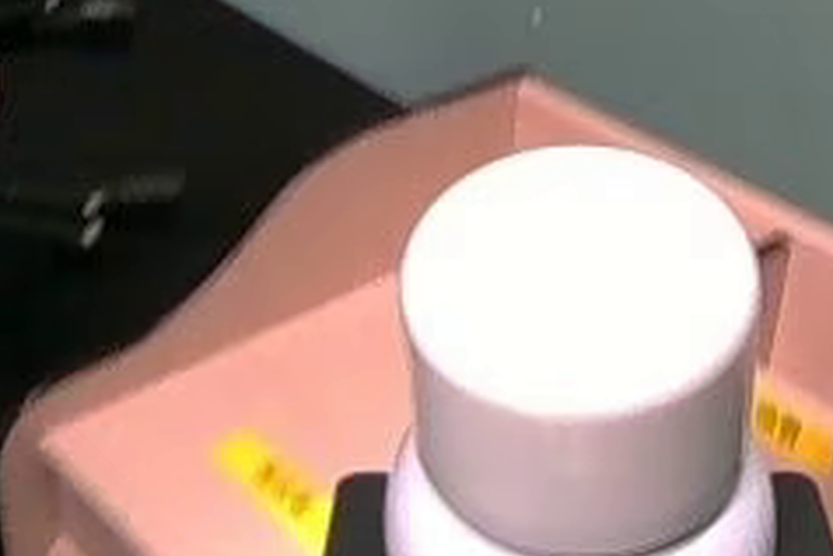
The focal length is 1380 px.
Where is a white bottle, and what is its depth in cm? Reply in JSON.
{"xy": [579, 491], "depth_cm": 12.1}
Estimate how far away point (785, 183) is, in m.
0.562
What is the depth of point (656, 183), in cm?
13.5
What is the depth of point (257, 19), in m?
0.810
